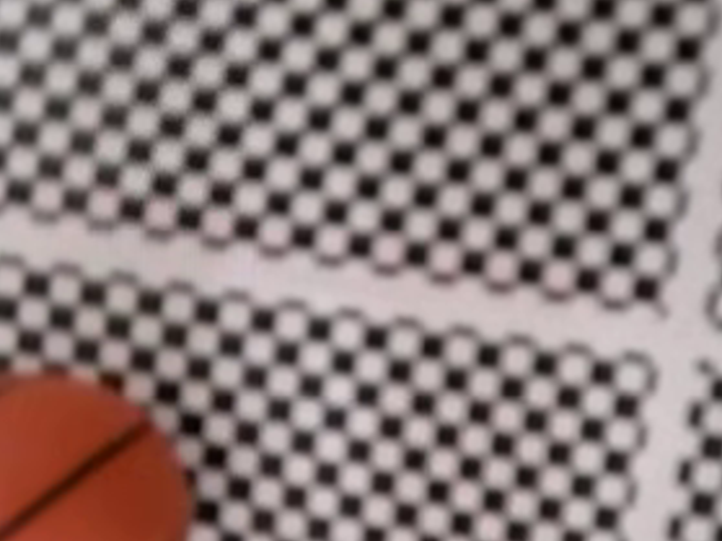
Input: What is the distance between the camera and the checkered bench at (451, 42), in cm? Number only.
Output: 20.3
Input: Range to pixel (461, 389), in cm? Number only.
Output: 20.4
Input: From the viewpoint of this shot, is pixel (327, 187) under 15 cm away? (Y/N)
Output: N
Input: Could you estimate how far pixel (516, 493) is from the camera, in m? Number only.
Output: 0.203
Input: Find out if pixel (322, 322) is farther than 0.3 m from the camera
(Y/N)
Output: N
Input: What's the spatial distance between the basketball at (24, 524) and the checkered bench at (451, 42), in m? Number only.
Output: 0.131
